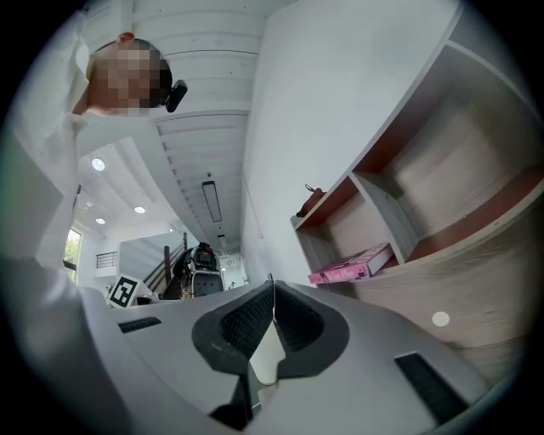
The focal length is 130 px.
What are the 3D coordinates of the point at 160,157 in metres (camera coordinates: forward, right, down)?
(1.291, -1.532, -0.815)

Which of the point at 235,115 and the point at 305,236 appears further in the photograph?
the point at 235,115

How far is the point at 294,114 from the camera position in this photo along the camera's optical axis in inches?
22.66

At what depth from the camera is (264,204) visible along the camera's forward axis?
1.290m

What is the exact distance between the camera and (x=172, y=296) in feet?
8.823

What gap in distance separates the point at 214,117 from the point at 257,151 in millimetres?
800

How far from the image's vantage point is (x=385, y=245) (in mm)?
259

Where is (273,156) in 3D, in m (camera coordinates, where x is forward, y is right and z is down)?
(0.914, -0.007, -0.464)

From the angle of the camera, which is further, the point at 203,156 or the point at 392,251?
the point at 203,156

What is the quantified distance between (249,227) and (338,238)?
196.9cm

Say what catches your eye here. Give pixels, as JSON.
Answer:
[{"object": "pink book", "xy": [356, 262]}]

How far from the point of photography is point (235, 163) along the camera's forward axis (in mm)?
2019

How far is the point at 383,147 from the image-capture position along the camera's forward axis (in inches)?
7.59

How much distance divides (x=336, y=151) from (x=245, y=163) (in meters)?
1.692

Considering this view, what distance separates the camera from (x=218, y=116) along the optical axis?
1284 millimetres

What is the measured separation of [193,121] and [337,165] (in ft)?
5.815

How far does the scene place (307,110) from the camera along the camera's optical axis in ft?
1.596

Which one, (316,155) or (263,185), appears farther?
(263,185)
